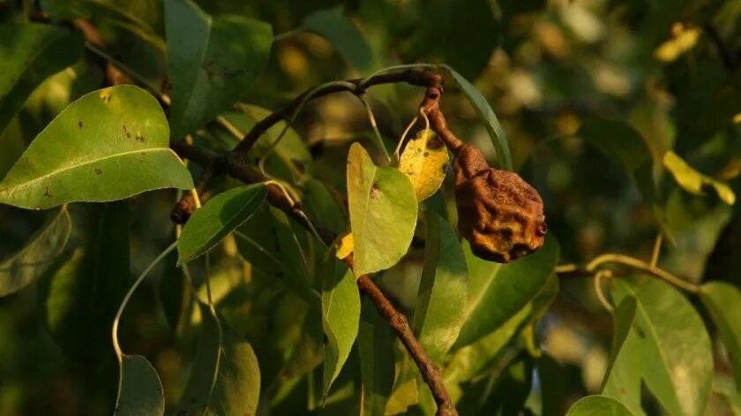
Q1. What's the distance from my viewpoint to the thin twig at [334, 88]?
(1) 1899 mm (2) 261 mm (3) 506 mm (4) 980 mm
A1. (3)

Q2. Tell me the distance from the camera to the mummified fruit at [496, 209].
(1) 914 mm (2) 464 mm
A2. (2)

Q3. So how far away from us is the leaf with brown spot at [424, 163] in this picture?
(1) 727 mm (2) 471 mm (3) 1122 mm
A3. (2)

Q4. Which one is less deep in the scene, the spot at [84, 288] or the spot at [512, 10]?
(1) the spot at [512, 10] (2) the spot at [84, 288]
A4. (2)

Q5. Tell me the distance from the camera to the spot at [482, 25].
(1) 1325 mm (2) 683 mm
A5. (2)

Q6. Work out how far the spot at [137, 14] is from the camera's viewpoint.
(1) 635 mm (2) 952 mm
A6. (1)

